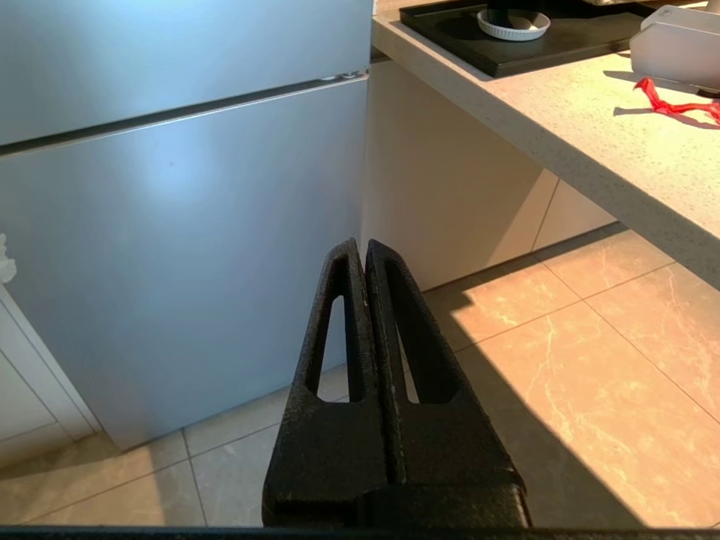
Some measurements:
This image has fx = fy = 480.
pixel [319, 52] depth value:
72 centimetres
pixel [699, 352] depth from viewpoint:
151 centimetres
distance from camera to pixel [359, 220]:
99 centimetres
